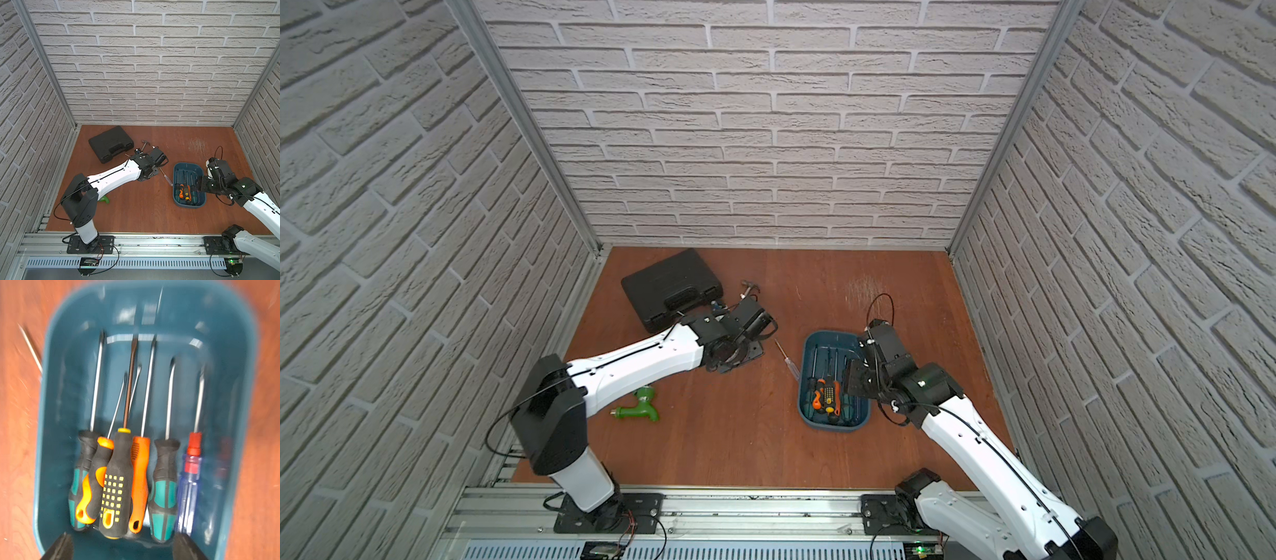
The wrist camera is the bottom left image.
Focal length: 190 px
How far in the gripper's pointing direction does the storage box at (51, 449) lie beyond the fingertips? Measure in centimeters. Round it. 10 cm along the approach axis.
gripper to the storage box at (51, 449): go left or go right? Pretty sure it's left.
